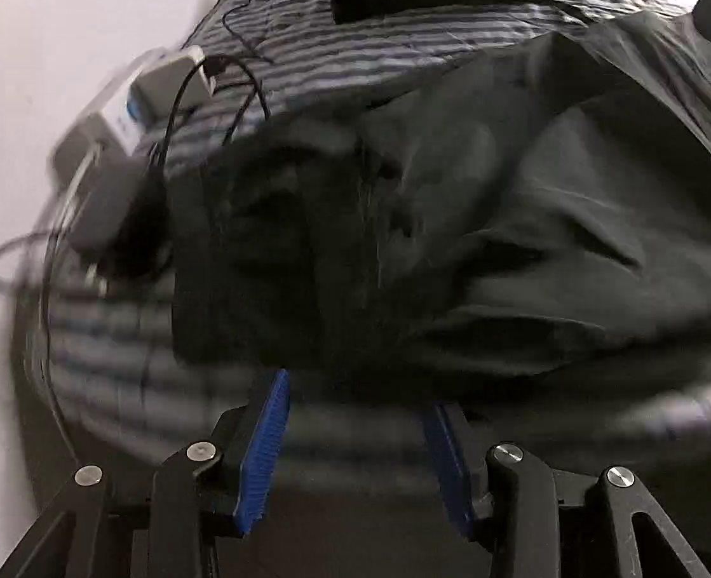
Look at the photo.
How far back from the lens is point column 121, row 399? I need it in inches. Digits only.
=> 6.4
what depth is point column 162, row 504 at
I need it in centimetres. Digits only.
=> 5.8
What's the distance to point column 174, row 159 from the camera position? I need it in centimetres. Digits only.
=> 24.3
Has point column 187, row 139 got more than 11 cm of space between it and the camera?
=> Yes
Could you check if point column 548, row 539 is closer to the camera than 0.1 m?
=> Yes
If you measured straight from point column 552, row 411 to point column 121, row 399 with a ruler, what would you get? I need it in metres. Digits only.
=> 0.190
